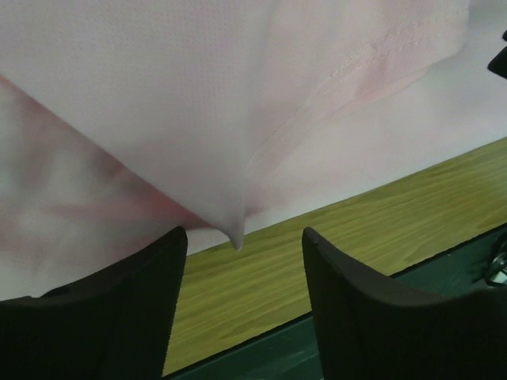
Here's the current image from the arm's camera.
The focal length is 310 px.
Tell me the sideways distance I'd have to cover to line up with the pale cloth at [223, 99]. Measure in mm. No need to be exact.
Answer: left by 7
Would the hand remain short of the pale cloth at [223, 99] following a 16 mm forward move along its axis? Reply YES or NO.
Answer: YES
